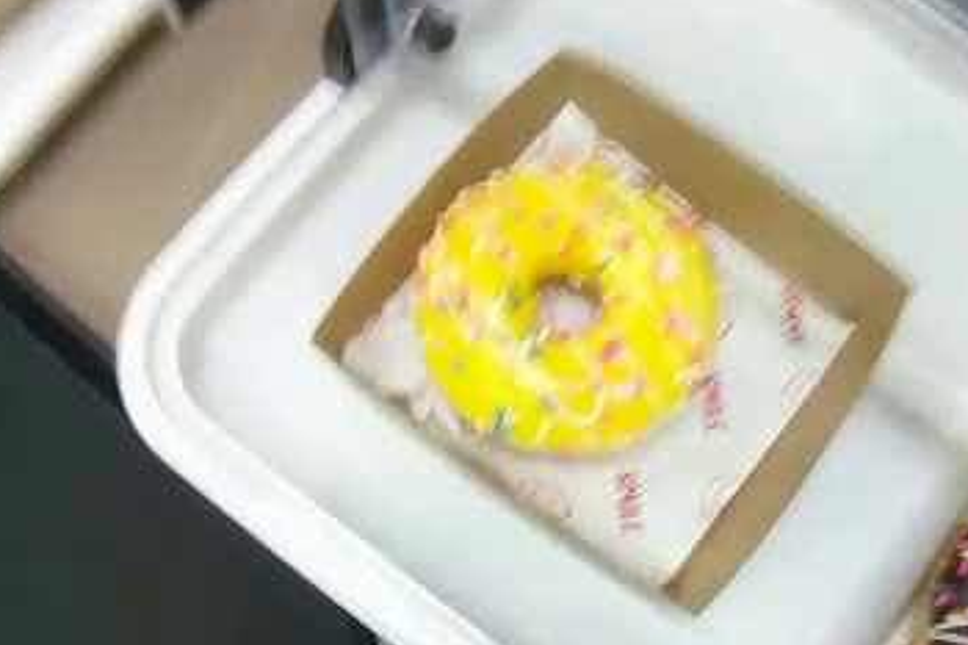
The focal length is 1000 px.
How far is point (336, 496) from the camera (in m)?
0.30
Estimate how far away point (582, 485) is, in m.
0.31
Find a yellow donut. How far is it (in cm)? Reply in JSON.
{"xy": [598, 231], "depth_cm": 29.9}
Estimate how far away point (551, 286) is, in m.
0.31
